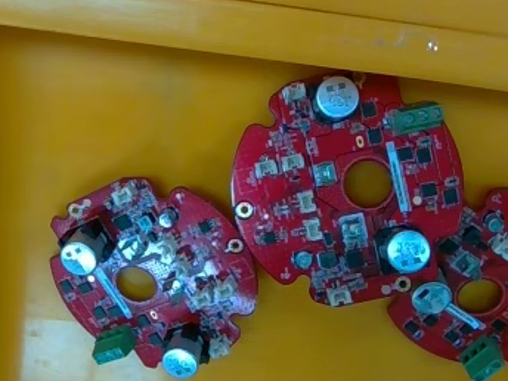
> Would you be wrong to say the green connector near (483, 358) is in neither the centre nor the right of the picture?
Yes.
> Which vertical rule-of-thirds line is the green connector nearer to: right or left?
Right.
